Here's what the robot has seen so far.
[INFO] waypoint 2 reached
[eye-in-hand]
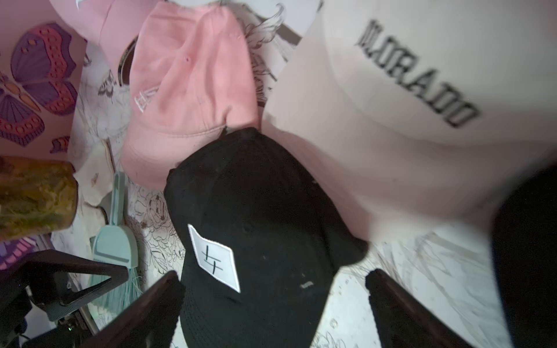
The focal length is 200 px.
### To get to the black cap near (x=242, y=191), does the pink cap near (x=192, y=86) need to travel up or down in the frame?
Down

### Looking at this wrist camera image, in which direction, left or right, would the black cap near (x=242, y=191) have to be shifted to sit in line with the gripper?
Right

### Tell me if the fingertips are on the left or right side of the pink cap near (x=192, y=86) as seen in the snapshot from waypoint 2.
Right

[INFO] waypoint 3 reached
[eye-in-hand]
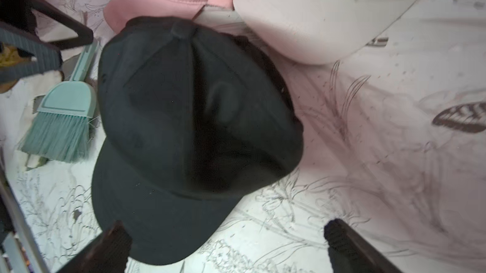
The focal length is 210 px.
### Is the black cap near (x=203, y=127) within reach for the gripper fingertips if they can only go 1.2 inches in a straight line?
No

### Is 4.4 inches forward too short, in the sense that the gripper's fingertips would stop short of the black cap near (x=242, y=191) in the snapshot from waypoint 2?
No

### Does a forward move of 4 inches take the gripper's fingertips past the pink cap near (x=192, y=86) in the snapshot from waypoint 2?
No

